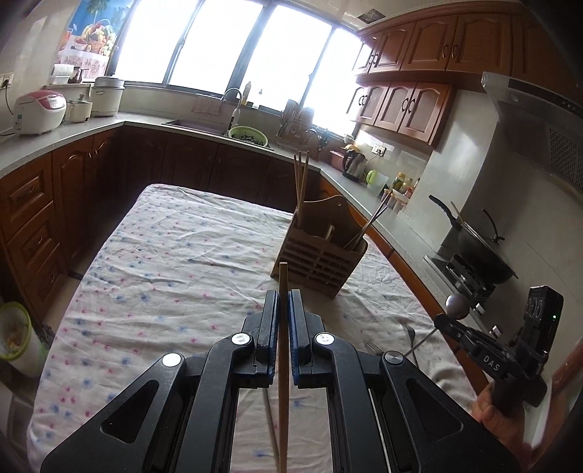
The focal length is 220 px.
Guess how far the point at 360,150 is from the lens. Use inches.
80.2in
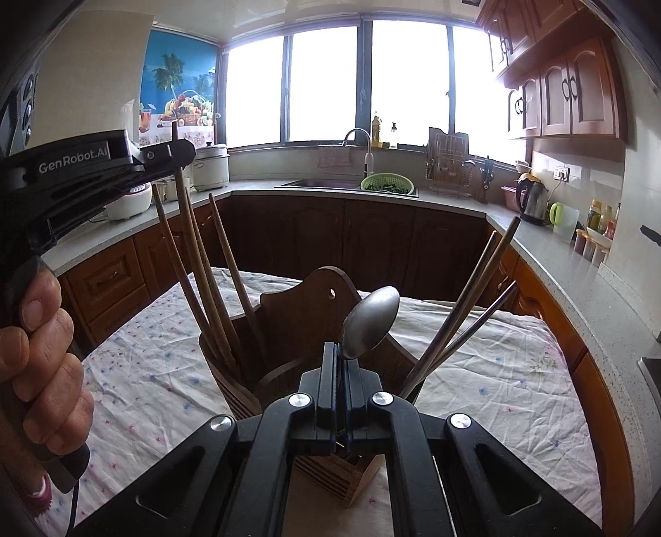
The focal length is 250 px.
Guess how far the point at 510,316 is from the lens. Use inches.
15.8in
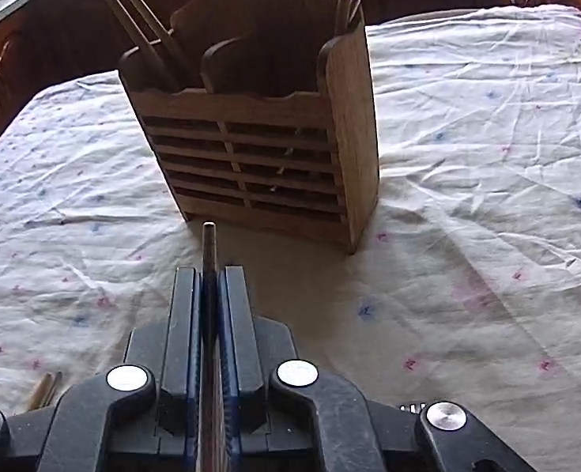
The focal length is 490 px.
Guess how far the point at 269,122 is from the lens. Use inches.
10.6in
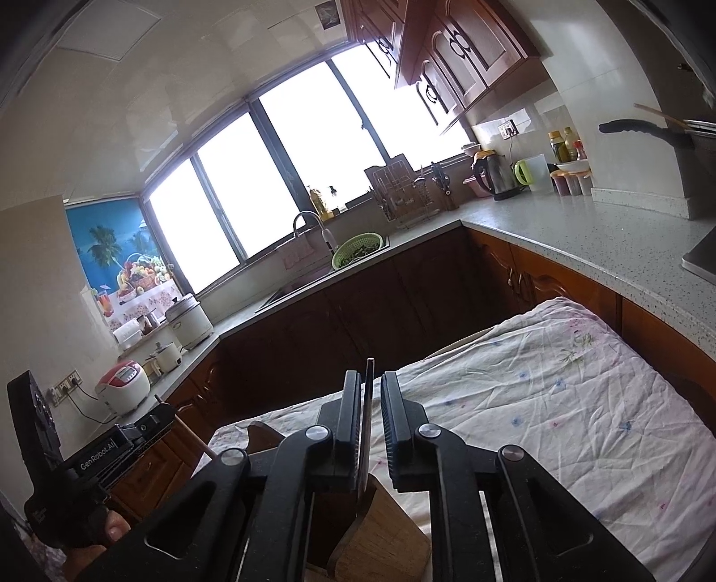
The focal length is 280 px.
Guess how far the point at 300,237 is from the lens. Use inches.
70.1in
